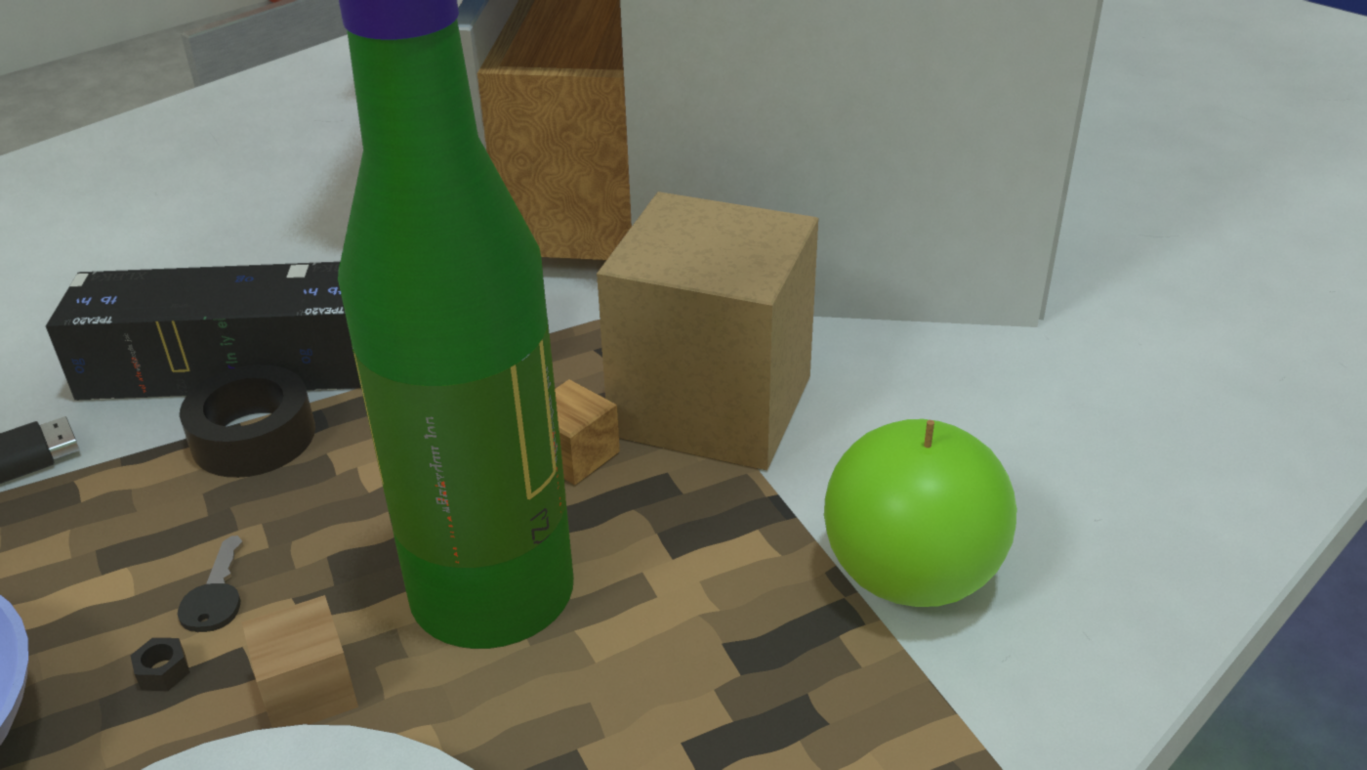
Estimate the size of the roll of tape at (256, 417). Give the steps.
Real size: about 4.8 cm
Edge pixels: (188, 441), (308, 400)
Size in the image = sqrt((308 - 188)^2 + (441 - 400)^2) = 127 px
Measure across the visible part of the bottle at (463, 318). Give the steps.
Real size: about 5.8 cm
Edge pixels: (349, 331), (546, 310)
Size in the image = sqrt((546 - 349)^2 + (331 - 310)^2) = 198 px
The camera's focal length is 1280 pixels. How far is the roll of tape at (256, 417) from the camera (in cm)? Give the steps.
Depth = focal length * real size / size in the image = 1280 * 4.8 / 127 = 48.4 cm
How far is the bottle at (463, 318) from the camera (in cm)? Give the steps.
Depth = focal length * real size / size in the image = 1280 * 5.8 / 198 = 37.5 cm
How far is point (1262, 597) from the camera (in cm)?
45.5
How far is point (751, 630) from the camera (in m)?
0.447
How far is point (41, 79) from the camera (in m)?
3.089
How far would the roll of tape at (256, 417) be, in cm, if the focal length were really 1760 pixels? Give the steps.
Depth = focal length * real size / size in the image = 1760 * 4.8 / 127 = 66.5 cm
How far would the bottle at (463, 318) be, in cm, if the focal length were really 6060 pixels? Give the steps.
Depth = focal length * real size / size in the image = 6060 * 5.8 / 198 = 177.5 cm
